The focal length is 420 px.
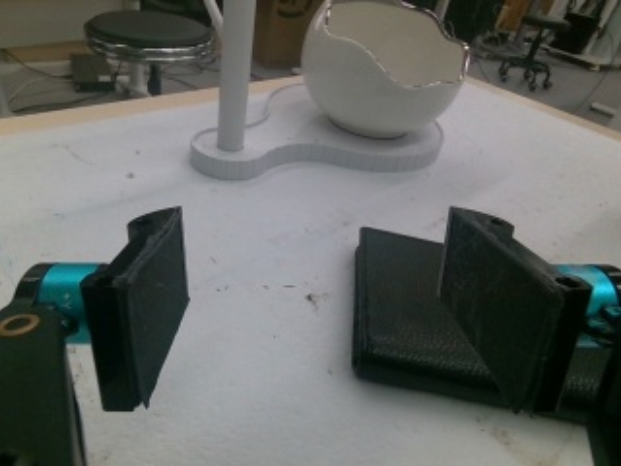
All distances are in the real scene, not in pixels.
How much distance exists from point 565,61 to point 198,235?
4.299 m

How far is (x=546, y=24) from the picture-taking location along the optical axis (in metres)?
2.818

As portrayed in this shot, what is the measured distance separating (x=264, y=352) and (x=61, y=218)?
0.146 metres

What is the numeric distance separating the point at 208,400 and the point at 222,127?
197 mm

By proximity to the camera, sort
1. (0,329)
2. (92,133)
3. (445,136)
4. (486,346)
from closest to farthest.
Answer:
(0,329), (486,346), (92,133), (445,136)

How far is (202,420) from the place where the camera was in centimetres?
16.0

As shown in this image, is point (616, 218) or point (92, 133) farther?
point (616, 218)

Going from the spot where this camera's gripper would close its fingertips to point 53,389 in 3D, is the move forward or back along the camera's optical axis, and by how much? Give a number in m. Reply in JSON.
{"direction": "back", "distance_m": 0.063}

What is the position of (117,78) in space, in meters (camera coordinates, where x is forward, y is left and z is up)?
(1.905, 0.907, 0.725)

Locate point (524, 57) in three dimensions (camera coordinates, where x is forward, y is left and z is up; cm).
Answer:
(314.7, -153.8, 126.8)

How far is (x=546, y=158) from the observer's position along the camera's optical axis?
1.433ft

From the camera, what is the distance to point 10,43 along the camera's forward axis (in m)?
1.788

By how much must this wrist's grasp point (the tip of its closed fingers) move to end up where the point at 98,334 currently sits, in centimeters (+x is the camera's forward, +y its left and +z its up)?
(-4.3, 3.8, -1.0)

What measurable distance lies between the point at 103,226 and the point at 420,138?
0.901 feet

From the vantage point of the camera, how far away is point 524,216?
33.4cm

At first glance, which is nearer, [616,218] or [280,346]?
[280,346]

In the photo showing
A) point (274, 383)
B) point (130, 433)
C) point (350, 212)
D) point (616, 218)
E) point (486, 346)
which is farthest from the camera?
point (616, 218)

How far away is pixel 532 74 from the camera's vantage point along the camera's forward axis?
3.172m

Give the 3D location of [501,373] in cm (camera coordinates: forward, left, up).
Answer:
(8.6, -3.8, -2.8)

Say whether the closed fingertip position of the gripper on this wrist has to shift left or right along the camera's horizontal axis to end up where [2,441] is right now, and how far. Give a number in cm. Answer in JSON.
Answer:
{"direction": "left", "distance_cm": 3.4}

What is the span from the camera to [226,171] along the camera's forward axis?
0.297 m

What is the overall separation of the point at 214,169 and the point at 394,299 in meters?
0.161

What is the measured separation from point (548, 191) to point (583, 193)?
36mm

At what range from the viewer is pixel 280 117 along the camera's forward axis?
14.67 inches

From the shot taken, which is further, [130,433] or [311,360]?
[311,360]

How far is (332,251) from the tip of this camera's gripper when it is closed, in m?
0.144

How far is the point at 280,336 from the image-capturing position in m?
0.199
